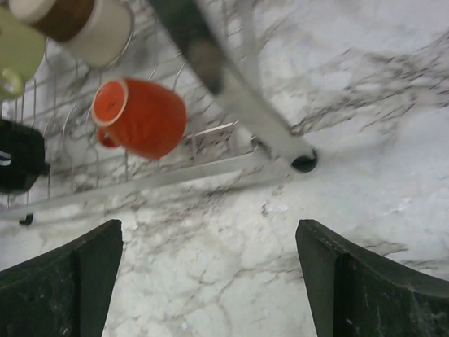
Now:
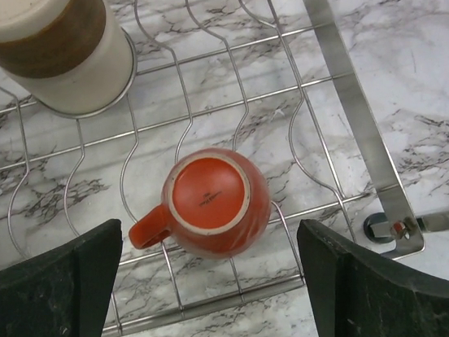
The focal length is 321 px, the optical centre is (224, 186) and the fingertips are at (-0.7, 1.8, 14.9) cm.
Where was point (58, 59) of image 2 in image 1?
[64, 29]
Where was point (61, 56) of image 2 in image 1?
[65, 28]
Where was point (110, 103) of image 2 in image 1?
[115, 58]
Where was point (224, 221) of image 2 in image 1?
[116, 114]
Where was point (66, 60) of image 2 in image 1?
[69, 29]
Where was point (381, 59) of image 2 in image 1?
[343, 2]
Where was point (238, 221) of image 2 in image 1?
[121, 113]
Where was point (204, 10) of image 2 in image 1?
out of view
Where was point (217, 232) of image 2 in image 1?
[113, 122]
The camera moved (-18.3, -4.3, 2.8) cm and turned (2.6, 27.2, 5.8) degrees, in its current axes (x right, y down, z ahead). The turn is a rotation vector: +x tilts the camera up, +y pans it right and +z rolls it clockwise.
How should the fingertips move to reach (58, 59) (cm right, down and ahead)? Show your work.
Match in image 1: (64, 29)
Lens distortion: small
With the camera's turn undone = (64, 29) rotated by (-2.6, -27.2, -5.8) degrees = (-230, 6)
Parallax in x = -230 − 58 = -288 px
Pixels from centre = -230 − 224 = -454 px
Depth = (focal length × move right − pixels from centre × move ahead) ÷ parallax = (321 × (-18.3) − (-454) × 2.8) ÷ (-288) = (-5874.3 − (-1271.2)) ÷ (-288) = -4603.1 ÷ (-288) = 16.0 cm
Right of the camera = (x − centre x) × depth ÷ focal length = (58 − 224) × 16.0 ÷ 321 = -8.3 cm
Down from the camera = (y − centre y) × depth ÷ focal length = (59 − 186) × 16.0 ÷ 321 = -6.3 cm
From the fingertips = (right, down, depth) − fingertips = (-8.3, -6.3, 16.0) − (-0.7, 1.8, 14.9) = (-7.6, -8.1, 1.1) cm
Between the fingers? no
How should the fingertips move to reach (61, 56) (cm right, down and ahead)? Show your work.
Match in image 1: (65, 28)
Lens distortion: small
With the camera's turn undone = (65, 28) rotated by (-2.6, -27.2, -5.8) degrees = (-228, 5)
Parallax in x = -228 − 61 = -289 px
Pixels from centre = -228 − 224 = -452 px
Depth = (focal length × move right − pixels from centre × move ahead) ÷ parallax = (321 × (-18.3) − (-452) × 2.8) ÷ (-289) = (-5874.3 − (-1265.6)) ÷ (-289) = -4608.7 ÷ (-289) = 15.9 cm
Right of the camera = (x − centre x) × depth ÷ focal length = (61 − 224) × 15.9 ÷ 321 = -8.1 cm
Down from the camera = (y − centre y) × depth ÷ focal length = (56 − 186) × 15.9 ÷ 321 = -6.4 cm
From the fingertips = (right, down, depth) − fingertips = (-8.1, -6.4, 15.9) − (-0.7, 1.8, 14.9) = (-7.4, -8.2, 1.0) cm
Between the fingers? no
